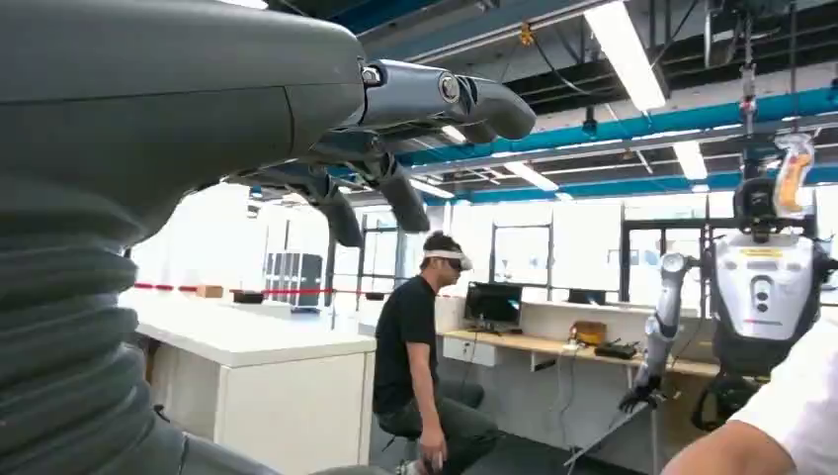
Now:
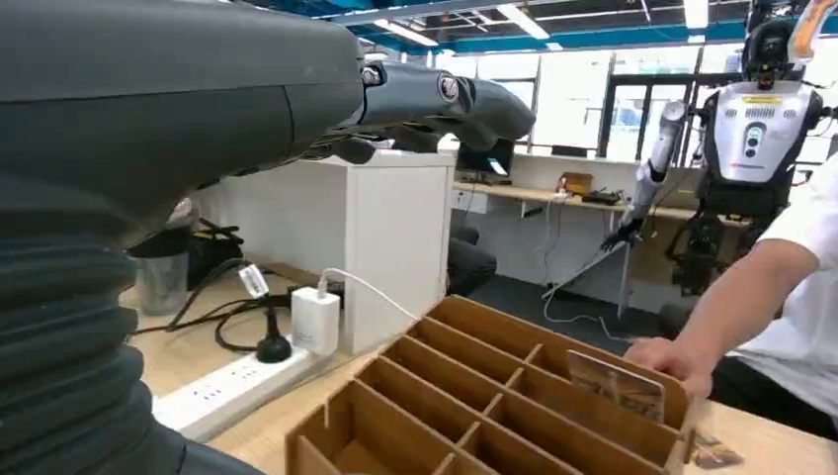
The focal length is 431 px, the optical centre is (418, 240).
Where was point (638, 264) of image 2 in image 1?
[669, 428]
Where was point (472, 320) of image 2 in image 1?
out of view
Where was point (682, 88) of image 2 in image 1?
[696, 231]
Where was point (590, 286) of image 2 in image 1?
[618, 452]
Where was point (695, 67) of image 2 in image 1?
[705, 212]
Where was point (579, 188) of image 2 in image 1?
[593, 338]
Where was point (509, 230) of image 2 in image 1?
[522, 384]
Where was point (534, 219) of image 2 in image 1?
[548, 372]
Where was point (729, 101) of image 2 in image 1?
[727, 253]
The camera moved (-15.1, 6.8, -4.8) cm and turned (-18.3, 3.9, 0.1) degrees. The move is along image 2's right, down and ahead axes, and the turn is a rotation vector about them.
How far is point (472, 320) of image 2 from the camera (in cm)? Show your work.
In image 1: out of view, so can't triangulate
Depth by eye ≈ 35.0 cm
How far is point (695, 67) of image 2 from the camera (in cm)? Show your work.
In image 1: (705, 212)
Lens distortion: small
With the camera's turn undone = (705, 212) rotated by (18.3, -3.9, -0.1) degrees = (683, 70)
Disparity in x = 683 - 695 = -12 px
Pixels from centre = 683 - 418 = 265 px
Depth = (focal length · move right - pixels from centre · move ahead) / disparity = (431 · (-15.1) - 265 · (-4.8)) / (-12) = (-6508.1 - (-1272)) / (-12) = -5236.1 / (-12) = 436.3 cm
